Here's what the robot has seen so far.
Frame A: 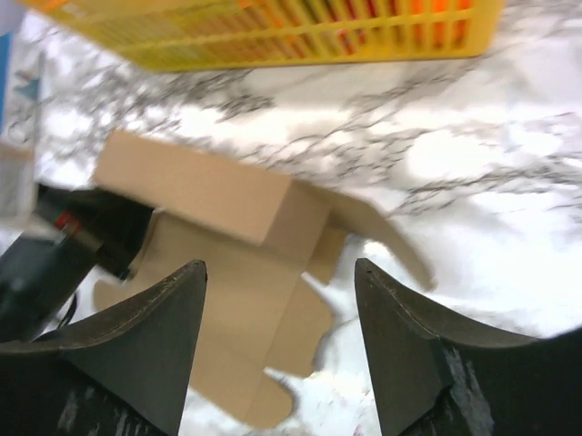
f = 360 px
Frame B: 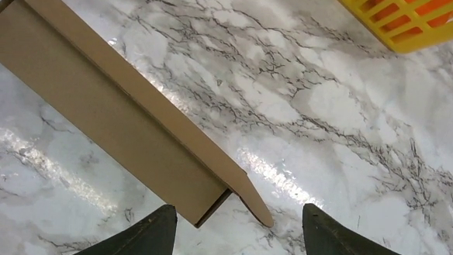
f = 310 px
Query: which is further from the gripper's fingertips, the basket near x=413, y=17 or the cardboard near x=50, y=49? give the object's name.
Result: basket
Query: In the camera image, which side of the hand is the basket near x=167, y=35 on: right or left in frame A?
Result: left
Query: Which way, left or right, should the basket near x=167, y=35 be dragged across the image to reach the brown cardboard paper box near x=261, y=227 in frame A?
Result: right
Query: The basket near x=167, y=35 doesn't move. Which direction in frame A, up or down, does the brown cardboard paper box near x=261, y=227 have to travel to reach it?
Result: up
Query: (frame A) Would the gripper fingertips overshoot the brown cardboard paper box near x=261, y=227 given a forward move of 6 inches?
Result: Yes.
